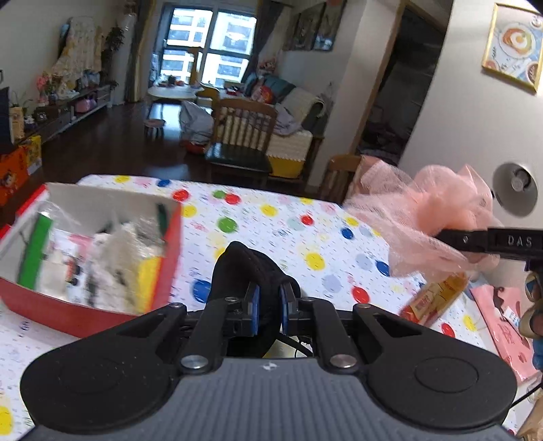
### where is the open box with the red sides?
it's on the patterned tablecloth, on the left side of the table.

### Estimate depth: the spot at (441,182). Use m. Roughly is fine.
About 0.18 m from the camera.

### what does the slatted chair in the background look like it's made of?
brown wood

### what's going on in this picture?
a black gripper reaches over a table with a colorful patterned cloth, a red-sided box and some crumpled items, with chairs and windows in the room behind.

